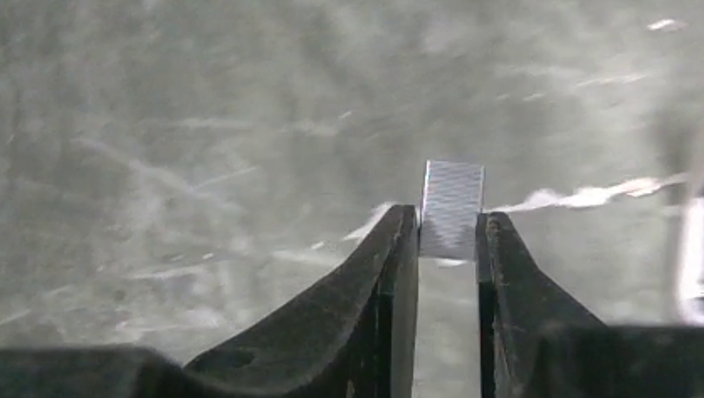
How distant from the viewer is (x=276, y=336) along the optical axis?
0.086m

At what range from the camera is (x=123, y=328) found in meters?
0.205

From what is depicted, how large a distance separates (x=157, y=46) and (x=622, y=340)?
0.207 meters

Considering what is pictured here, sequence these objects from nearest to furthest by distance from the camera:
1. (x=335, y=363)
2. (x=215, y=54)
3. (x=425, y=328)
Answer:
(x=335, y=363) → (x=425, y=328) → (x=215, y=54)

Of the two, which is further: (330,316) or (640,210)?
(640,210)

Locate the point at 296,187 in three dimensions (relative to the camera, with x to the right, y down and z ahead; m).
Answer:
(-0.015, -0.004, 0.209)

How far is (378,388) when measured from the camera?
88 millimetres

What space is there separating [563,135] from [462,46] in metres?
0.040

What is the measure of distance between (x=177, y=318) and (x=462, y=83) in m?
0.101

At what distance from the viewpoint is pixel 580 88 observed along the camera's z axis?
0.684ft

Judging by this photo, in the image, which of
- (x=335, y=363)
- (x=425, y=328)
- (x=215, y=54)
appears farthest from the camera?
(x=215, y=54)

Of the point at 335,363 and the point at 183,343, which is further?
the point at 183,343

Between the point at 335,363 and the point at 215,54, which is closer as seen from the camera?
the point at 335,363

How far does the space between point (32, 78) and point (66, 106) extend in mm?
13

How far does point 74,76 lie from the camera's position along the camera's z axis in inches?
8.71

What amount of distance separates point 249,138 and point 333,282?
0.115 m

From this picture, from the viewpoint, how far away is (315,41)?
0.218 m

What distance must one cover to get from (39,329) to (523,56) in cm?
15.1

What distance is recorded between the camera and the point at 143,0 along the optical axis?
0.225m

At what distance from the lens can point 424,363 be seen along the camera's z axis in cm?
19.6

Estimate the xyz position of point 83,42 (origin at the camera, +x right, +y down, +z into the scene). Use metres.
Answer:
(-0.076, -0.046, 0.224)

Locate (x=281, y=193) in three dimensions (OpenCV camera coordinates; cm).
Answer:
(-1.9, -0.2, 20.9)

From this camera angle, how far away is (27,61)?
0.733 feet
